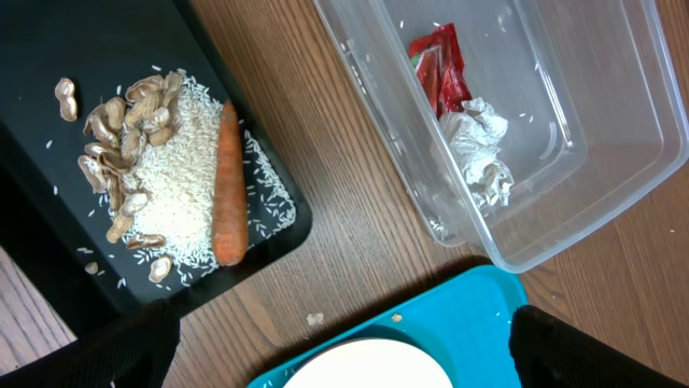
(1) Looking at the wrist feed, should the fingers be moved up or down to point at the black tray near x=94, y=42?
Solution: Up.
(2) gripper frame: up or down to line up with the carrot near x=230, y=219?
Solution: Down.
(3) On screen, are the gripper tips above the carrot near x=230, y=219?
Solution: No.
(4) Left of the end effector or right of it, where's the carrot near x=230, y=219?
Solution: Left.
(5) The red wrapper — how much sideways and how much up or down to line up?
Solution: 75 millimeters to the right, 46 millimeters up.
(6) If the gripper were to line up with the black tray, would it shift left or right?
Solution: Left.
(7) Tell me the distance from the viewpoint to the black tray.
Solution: 254 millimeters.
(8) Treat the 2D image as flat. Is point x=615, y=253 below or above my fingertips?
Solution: Above.
